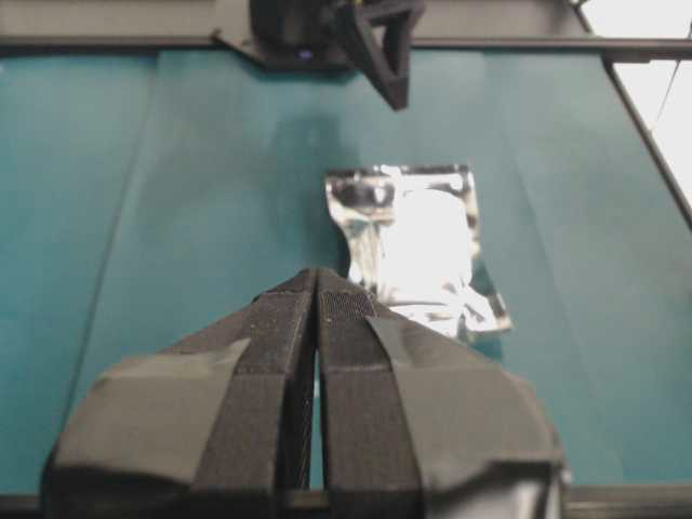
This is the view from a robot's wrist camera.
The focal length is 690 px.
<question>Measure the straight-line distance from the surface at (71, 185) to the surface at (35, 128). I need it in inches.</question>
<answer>4.0 in</answer>
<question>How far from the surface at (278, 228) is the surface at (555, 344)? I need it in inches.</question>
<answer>8.7 in</answer>
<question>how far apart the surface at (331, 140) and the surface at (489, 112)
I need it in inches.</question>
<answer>6.1 in</answer>
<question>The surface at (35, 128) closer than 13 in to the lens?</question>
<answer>No</answer>
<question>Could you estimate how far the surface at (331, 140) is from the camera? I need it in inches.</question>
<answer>24.2 in</answer>
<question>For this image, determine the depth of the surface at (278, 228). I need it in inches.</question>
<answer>21.1 in</answer>
